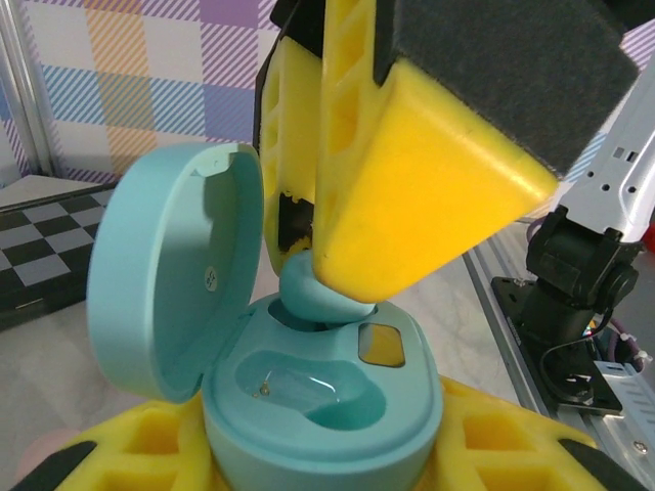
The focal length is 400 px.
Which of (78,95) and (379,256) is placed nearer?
(379,256)

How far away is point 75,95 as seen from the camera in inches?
26.26

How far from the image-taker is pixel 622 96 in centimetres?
6.6

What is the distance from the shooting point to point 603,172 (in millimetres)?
347

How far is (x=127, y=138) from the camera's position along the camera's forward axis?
0.701 meters

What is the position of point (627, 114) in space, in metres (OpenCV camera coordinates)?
(0.257, -0.112, 0.334)

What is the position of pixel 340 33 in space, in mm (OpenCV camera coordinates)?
(3, -38, 70)

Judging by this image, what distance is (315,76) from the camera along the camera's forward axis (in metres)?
0.100

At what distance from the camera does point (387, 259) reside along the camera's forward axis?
0.225 feet

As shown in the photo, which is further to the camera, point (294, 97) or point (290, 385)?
point (294, 97)

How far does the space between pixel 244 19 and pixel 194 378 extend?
0.646 meters

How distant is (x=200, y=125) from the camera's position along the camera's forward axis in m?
0.680

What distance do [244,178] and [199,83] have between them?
24.94 inches

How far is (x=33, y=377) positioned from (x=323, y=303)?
37.6 centimetres

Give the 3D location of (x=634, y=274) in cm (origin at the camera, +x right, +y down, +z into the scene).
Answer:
(27.7, 2.5, 35.3)

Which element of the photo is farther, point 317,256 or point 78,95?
point 78,95

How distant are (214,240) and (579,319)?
0.434 m

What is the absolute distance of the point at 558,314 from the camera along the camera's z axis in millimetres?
409

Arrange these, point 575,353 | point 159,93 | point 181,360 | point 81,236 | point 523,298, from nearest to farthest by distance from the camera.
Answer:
point 181,360
point 575,353
point 81,236
point 523,298
point 159,93

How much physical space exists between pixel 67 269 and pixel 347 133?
427mm

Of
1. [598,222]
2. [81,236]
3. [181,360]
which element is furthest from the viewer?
[81,236]

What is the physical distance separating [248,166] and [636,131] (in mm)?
373

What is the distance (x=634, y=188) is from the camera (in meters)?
0.331
